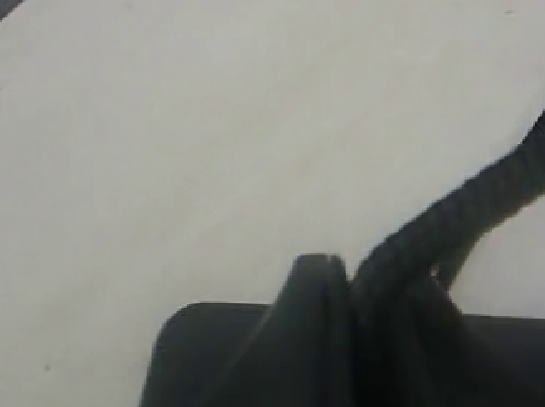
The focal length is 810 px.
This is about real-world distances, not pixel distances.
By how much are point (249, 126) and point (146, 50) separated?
0.070 m

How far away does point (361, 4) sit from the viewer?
35.5cm

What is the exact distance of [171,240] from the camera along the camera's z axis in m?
0.322

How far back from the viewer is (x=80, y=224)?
0.337 metres

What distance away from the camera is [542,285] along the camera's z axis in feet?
0.904

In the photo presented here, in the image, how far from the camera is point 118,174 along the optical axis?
1.129ft

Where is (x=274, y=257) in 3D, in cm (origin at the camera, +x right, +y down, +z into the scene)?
(0.1, 2.0, 30.7)

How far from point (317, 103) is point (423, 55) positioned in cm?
4.9

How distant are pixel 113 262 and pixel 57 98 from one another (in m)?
0.091

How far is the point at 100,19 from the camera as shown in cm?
39.0

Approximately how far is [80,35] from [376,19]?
0.140 metres

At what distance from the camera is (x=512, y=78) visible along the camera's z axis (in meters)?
0.316

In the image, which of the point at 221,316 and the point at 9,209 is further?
the point at 9,209

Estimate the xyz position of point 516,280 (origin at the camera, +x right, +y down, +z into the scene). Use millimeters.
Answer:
(84, 27, 279)

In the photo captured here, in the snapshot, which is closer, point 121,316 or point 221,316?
point 221,316

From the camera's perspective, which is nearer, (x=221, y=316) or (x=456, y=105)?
(x=221, y=316)

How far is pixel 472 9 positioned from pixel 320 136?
8.8cm

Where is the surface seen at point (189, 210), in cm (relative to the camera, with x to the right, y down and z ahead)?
(-3.2, 0.3, 32.6)

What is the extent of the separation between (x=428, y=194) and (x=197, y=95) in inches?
4.43

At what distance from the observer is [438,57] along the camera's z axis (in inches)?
13.01

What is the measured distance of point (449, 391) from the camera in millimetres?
82
